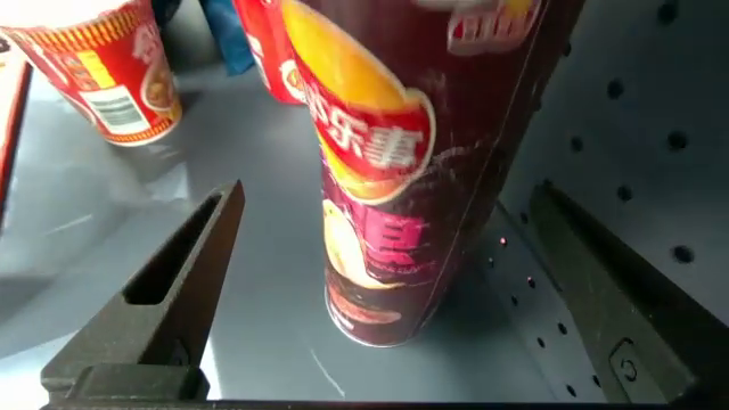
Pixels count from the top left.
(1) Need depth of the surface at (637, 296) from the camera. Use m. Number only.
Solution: 0.078
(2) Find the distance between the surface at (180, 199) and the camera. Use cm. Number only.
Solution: 26.7
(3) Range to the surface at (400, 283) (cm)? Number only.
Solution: 13.7
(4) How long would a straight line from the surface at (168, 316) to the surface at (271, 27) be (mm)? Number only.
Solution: 237
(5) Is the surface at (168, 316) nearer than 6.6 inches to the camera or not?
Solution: yes
